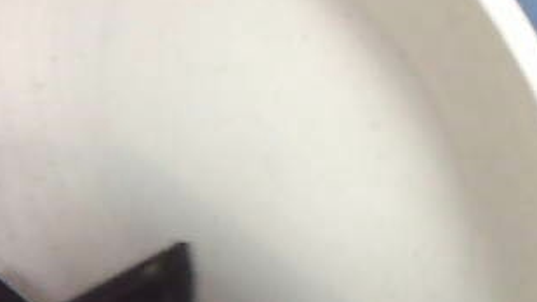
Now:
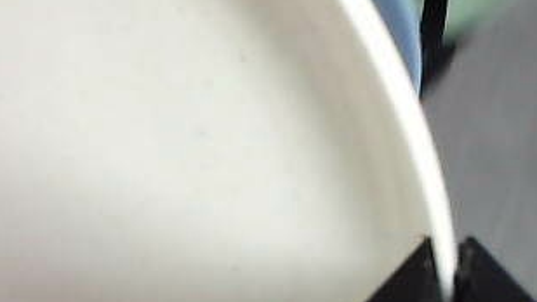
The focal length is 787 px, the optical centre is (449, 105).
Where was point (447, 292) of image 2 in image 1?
on the gripper
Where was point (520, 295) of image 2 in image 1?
on the gripper
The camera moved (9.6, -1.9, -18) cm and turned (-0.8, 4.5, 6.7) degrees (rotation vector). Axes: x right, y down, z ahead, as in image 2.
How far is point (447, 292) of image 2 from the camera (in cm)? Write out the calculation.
In image 1: it moves with the camera, so can't triangulate
Depth ≈ 11.6 cm
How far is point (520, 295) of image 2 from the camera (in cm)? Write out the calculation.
In image 1: it moves with the camera, so can't triangulate
Depth ≈ 10.7 cm
